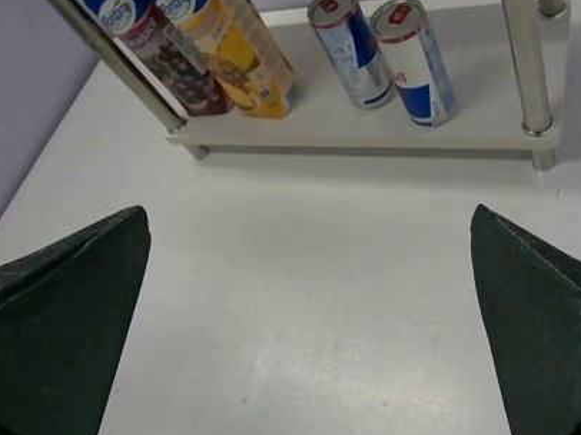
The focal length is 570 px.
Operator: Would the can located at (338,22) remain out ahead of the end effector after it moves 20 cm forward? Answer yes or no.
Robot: yes
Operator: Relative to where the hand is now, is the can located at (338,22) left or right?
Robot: right
